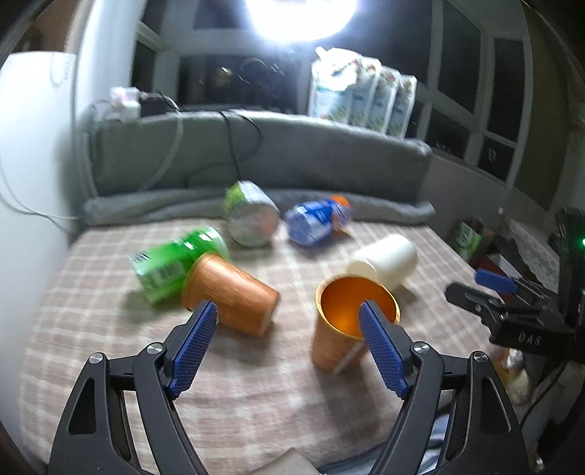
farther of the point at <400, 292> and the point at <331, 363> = The point at <400, 292>.
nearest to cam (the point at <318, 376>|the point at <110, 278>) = The point at <318, 376>.
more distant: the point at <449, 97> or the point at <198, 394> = The point at <449, 97>.
